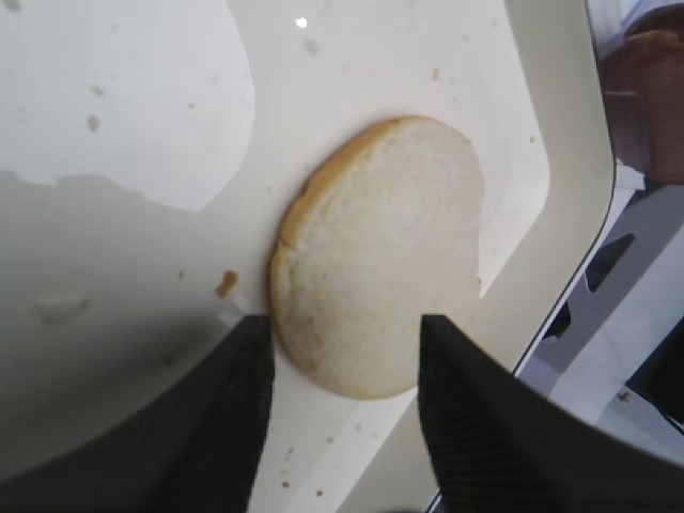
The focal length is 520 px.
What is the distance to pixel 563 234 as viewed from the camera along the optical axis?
0.228 m

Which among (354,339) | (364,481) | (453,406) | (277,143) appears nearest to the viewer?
(453,406)

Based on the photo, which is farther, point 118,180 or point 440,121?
point 440,121

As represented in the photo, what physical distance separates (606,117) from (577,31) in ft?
0.128

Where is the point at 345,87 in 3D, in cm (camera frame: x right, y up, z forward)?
(0.1, 4.0, 14.6)

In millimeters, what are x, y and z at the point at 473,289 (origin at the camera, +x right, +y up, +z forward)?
(48, -21, 194)

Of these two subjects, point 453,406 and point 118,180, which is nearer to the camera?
point 453,406

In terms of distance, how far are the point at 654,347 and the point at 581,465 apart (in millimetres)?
487

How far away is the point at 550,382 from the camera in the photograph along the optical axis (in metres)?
0.463

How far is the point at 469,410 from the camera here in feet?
0.270

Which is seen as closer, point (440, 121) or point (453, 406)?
point (453, 406)

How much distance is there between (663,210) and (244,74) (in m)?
0.343

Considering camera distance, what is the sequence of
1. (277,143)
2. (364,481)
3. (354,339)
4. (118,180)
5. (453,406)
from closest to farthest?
(453,406) < (118,180) < (277,143) < (354,339) < (364,481)

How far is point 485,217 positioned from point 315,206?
0.311 feet

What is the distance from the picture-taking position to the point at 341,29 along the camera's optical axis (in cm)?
14.0

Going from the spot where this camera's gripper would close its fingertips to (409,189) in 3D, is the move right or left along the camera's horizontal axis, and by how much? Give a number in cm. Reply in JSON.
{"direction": "right", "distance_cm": 1.9}

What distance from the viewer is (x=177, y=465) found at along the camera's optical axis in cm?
6.2

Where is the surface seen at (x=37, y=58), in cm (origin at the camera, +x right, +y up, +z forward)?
(-5.6, 3.2, 9.7)

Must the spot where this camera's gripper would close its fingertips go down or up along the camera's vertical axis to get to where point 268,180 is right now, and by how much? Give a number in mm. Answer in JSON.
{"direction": "up", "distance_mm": 41}

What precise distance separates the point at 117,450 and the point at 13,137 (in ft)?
0.209

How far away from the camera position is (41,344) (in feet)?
0.360

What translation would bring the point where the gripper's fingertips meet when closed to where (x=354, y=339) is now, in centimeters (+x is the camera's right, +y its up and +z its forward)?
(0.2, -0.5, 3.7)

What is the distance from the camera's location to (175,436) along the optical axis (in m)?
0.070

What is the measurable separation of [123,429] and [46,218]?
0.172 ft

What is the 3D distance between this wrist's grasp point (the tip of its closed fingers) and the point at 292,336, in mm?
30

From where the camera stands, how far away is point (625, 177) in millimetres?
236

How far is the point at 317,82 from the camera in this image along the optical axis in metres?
0.139
